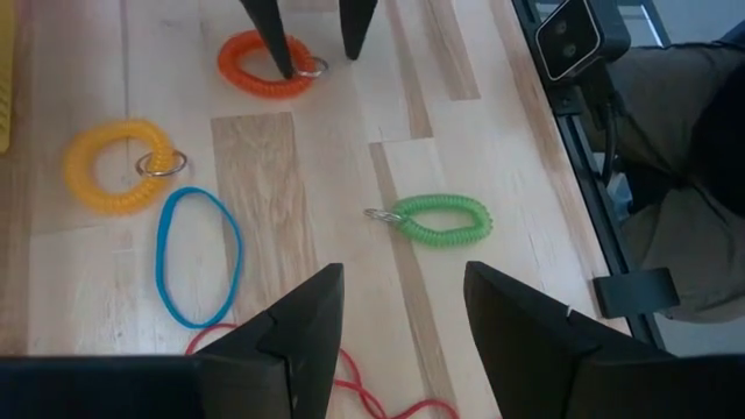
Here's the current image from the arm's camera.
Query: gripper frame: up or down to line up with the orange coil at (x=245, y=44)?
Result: up
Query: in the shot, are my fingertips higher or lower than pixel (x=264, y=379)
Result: higher
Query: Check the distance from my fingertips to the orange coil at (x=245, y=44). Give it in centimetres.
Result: 19.4 centimetres
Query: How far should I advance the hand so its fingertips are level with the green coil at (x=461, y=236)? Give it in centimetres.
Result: 10.7 centimetres
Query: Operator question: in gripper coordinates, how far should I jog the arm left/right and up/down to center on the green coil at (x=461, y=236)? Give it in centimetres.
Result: 4.0 centimetres to the right, then 3.3 centimetres down
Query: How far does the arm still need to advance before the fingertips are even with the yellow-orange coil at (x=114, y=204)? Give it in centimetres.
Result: 8.2 centimetres
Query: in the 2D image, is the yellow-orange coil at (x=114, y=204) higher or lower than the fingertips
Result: higher
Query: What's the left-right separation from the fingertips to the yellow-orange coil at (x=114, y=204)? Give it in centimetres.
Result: 14.2 centimetres to the left
